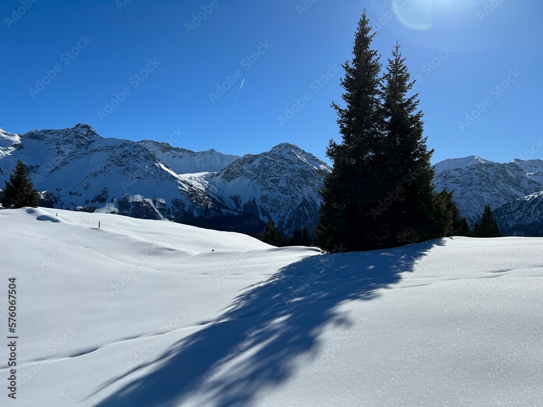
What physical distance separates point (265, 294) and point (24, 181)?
40.8m

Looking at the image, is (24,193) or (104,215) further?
(24,193)

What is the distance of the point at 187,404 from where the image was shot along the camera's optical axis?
297 cm

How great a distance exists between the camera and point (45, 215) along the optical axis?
17.6 metres

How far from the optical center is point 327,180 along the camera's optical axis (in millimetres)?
14273

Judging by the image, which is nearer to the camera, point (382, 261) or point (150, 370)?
point (150, 370)

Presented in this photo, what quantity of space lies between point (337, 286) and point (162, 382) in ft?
13.5

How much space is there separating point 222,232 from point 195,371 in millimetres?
22847

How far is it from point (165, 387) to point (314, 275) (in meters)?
5.22

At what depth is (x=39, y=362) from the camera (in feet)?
15.8

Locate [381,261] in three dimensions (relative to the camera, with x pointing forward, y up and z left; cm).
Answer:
(843, -180, -342)

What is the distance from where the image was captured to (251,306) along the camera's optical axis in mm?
5957

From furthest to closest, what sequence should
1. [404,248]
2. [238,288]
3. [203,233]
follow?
[203,233]
[404,248]
[238,288]

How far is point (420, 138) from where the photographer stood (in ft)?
44.7

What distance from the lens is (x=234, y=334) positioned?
4496 mm

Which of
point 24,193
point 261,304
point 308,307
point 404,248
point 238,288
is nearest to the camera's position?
point 308,307

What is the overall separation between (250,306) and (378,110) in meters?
12.7

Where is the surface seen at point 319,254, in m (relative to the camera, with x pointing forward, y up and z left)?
(12.90, -2.44, -2.26)

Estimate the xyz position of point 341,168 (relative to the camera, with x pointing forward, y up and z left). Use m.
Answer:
(13.92, 1.80, -3.58)

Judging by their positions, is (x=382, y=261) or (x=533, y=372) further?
(x=382, y=261)

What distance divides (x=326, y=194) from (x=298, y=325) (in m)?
10.7

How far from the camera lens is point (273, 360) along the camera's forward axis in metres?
3.35

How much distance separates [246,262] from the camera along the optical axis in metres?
11.6
